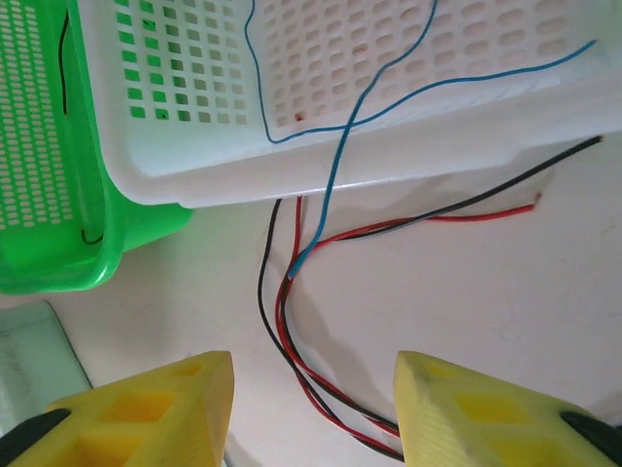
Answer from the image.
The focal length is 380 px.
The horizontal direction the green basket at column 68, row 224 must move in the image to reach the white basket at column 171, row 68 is right.
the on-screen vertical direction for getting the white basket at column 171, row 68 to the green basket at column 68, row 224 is down
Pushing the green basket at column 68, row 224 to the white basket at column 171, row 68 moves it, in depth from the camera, closer
